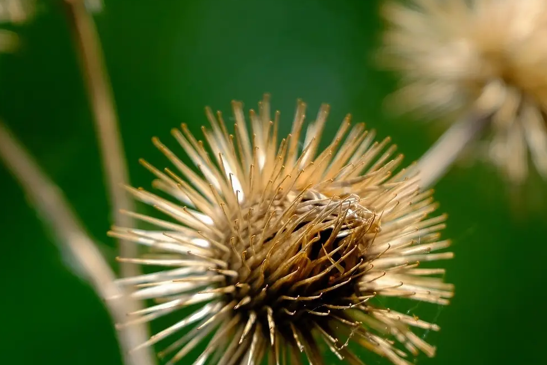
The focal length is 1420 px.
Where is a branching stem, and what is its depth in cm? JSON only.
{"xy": [105, 124], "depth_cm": 15.7}
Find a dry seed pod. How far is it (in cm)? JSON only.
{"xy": [285, 255], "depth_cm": 11.4}
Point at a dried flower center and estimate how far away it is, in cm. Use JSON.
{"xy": [299, 258], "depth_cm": 11.3}
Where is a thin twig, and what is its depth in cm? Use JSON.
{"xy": [103, 287], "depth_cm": 15.1}
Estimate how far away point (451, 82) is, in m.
0.164
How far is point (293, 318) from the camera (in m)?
0.116
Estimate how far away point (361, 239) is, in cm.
11.4
